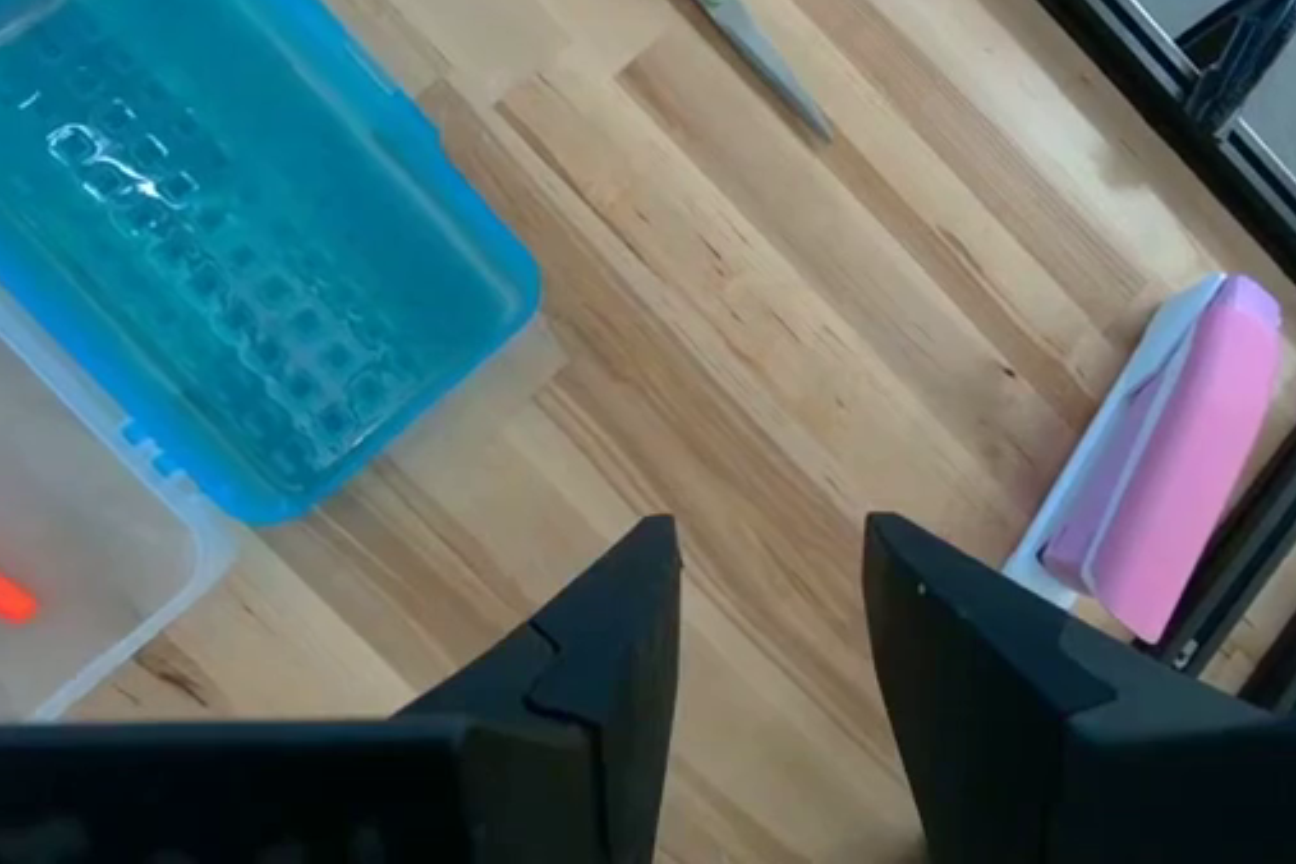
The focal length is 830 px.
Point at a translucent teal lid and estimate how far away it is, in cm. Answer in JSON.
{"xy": [146, 131], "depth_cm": 30.8}
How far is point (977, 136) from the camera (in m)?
0.384
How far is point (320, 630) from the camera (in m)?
0.302
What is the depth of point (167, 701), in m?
0.288
